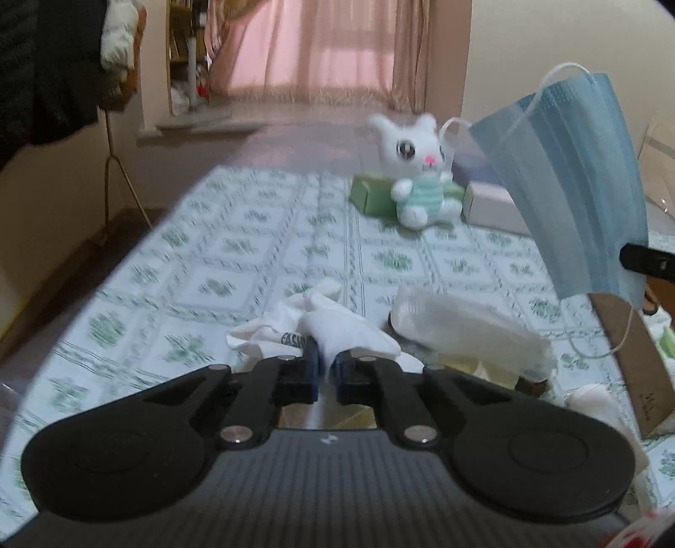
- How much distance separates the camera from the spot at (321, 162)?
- 68.8 centimeters
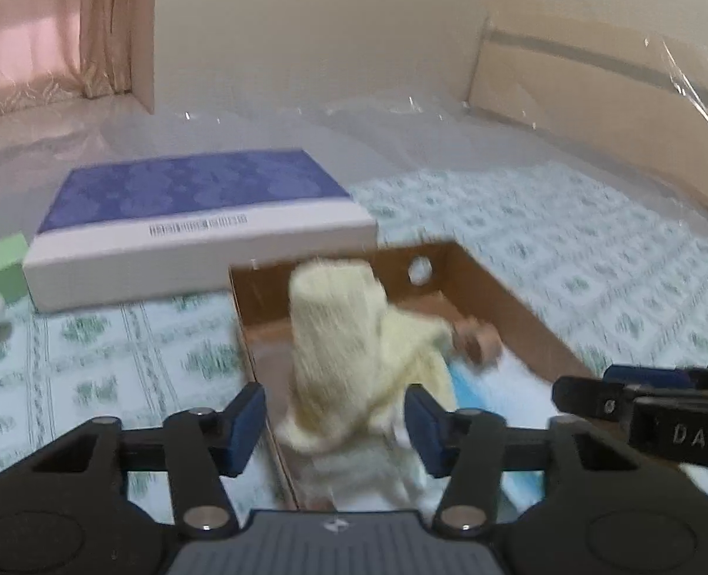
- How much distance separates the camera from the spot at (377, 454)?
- 22.5 centimeters
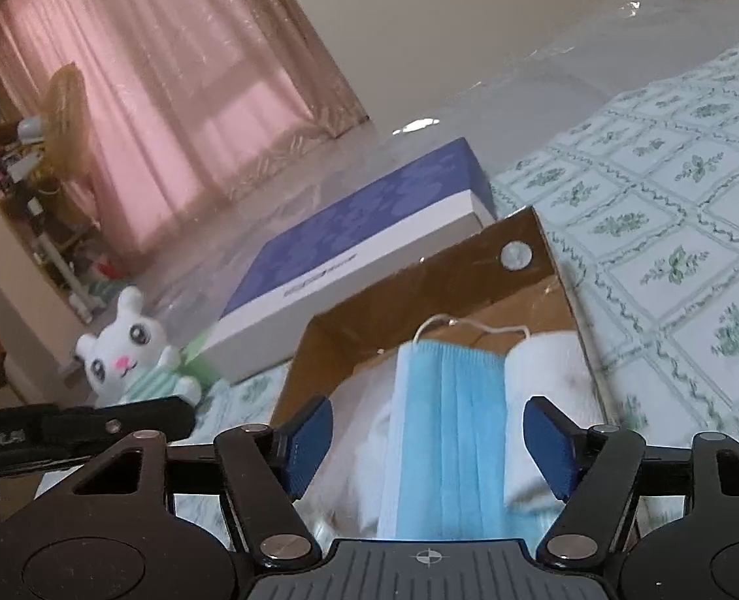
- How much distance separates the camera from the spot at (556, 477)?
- 9.7 centimeters
